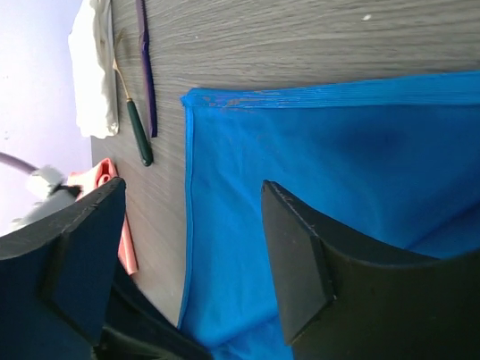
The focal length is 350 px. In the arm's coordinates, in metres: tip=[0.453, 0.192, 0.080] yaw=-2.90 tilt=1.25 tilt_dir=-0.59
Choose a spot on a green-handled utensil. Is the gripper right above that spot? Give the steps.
Green-handled utensil: pixel (146, 154)
Spot straight below the gripper: (303, 176)
Gap right in the picture ≈ -0.240 m
Gap up in the picture ≈ -0.016 m (measured parallel to the ground, though from here the point appears above the landing spot)
Picture right, in the arm's axes = (cos(yaw), sin(yaw)) = (cos(-2.90), sin(-2.90)) = (-0.971, -0.239)
Picture up, in the arm's axes = (-sin(yaw), cos(yaw)) = (0.239, -0.971)
Move = gap right × picture right + gap up × picture up = -0.240 × (-0.971, -0.239) + (-0.016) × (0.239, -0.971) = (0.229, 0.073) m
Target = tip + move = (0.453, 0.192) + (0.229, 0.073) = (0.682, 0.265) m
Distance to move = √(0.229² + 0.073²) = 0.240 m
Lined up (within 0.02 m)? 0.240 ≥ 0.02, so no
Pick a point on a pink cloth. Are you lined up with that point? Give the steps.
Pink cloth: pixel (104, 171)
Spot straight below the gripper: (303, 176)
Gap right in the picture ≈ -0.432 m
Gap up in the picture ≈ -0.068 m
Picture right, in the arm's axes = (cos(yaw), sin(yaw)) = (cos(-2.90), sin(-2.90)) = (-0.971, -0.239)
Picture up, in the arm's axes = (-sin(yaw), cos(yaw)) = (0.239, -0.971)
Move = gap right × picture right + gap up × picture up = -0.432 × (-0.971, -0.239) + (-0.068) × (0.239, -0.971) = (0.403, 0.169) m
Target = tip + move = (0.453, 0.192) + (0.403, 0.169) = (0.856, 0.361) m
Distance to move = √(0.403² + 0.169²) = 0.437 m
Lined up (within 0.02 m)? 0.437 ≥ 0.02, so no
